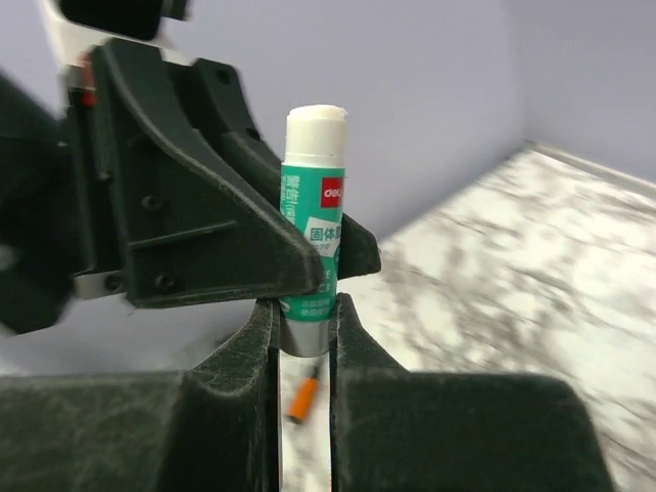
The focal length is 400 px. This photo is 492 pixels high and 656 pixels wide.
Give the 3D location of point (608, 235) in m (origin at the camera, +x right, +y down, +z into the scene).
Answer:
(0.393, -0.019, 0.563)

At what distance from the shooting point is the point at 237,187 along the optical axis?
13.1 centimetres

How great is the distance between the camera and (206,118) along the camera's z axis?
6.53 inches

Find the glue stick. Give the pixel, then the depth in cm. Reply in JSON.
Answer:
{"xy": [313, 195], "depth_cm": 12.2}

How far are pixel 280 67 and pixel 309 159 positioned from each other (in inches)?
21.29

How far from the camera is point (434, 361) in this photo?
1.786 feet

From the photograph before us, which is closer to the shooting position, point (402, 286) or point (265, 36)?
point (265, 36)

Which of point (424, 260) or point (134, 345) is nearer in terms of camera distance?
point (424, 260)

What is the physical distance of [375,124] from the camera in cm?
69.4

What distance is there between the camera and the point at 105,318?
70.7 centimetres

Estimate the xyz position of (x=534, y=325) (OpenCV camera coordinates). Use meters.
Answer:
(0.264, 0.099, 0.517)

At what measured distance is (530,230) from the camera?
0.631m

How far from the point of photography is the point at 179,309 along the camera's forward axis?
0.750 m

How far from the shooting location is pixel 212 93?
167mm

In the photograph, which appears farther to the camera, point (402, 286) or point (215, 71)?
point (402, 286)

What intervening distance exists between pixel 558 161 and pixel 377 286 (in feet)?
1.298

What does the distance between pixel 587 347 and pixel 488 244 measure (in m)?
0.223

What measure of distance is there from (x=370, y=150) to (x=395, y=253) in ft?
0.625
